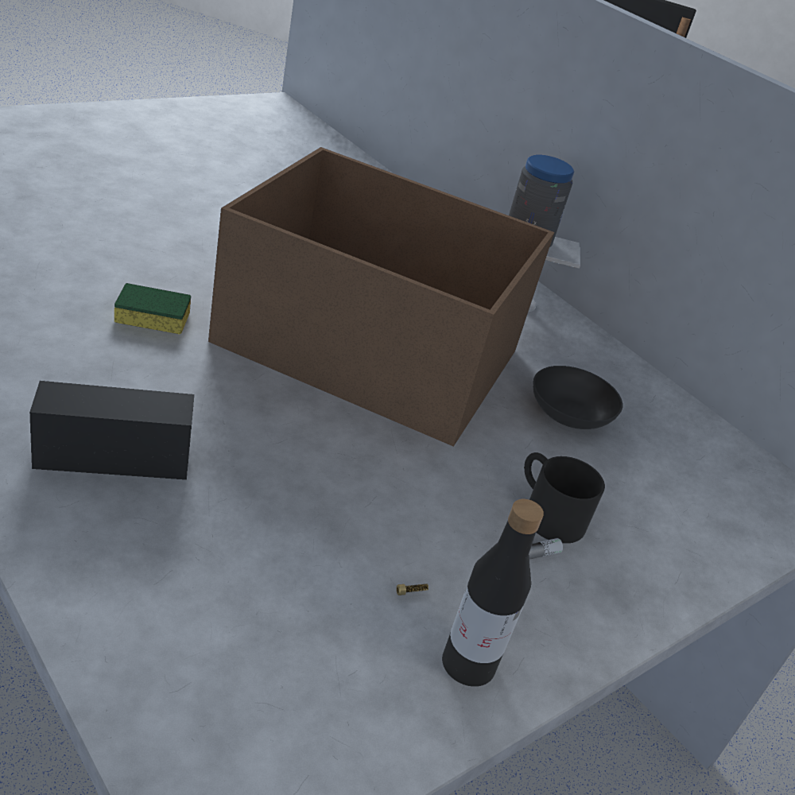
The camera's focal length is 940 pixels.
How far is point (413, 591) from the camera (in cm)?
107.9
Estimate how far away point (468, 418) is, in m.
1.348
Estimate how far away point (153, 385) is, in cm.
129.3
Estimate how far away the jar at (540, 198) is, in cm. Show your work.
Actual span ≈ 8.3 cm
Endpoints: (516, 190), (564, 206)
Span in the image = √((564 − 516)² + (206 − 190)²) = 51 px
Distance from the camera = focal length × actual span ÷ span in the image = 940 × 8.3 ÷ 51 = 153.0 cm
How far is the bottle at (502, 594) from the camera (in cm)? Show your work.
Actual span ≈ 5.8 cm
Endpoints: (468, 581), (524, 602)
Span in the image = √((524 − 468)² + (602 − 581)²) = 60 px
Distance from the camera = focal length × actual span ÷ span in the image = 940 × 5.8 ÷ 60 = 90.9 cm
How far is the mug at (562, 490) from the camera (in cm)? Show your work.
Actual span ≈ 10.8 cm
Endpoints: (556, 537), (567, 456)
Span in the image = √((567 − 556)² + (537 − 456)²) = 82 px
Distance from the camera = focal length × actual span ÷ span in the image = 940 × 10.8 ÷ 82 = 123.8 cm
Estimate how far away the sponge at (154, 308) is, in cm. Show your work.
Actual span ≈ 10.6 cm
Endpoints: (115, 301), (188, 315)
Span in the image = √((188 − 115)² + (315 − 301)²) = 74 px
Distance from the camera = focal length × actual span ÷ span in the image = 940 × 10.6 ÷ 74 = 134.6 cm
